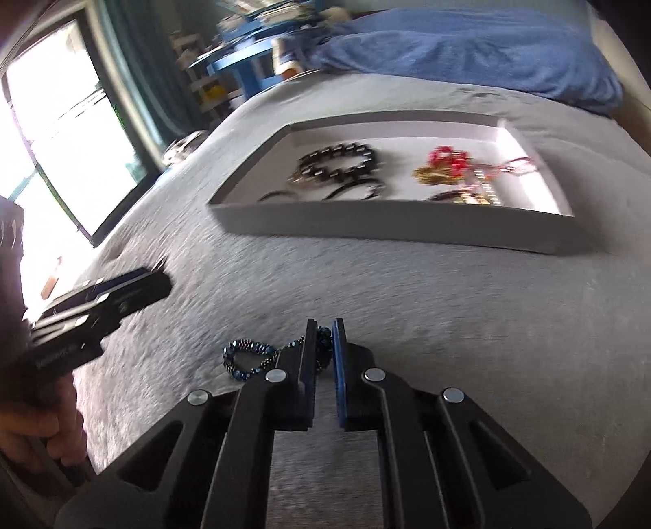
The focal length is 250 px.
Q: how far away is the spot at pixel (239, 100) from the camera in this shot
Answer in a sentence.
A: I'd say 62.0 inches.
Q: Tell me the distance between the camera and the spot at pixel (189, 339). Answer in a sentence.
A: That's 6.3 inches.
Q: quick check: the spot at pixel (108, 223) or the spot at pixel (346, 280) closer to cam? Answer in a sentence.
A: The spot at pixel (346, 280) is nearer the lens.
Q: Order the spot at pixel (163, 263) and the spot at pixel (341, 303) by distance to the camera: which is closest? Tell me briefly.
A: Closer: the spot at pixel (341, 303)
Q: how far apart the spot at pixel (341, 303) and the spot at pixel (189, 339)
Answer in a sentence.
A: I get 4.5 inches.
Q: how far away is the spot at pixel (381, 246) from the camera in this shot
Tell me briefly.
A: Estimated at 6.8 inches.
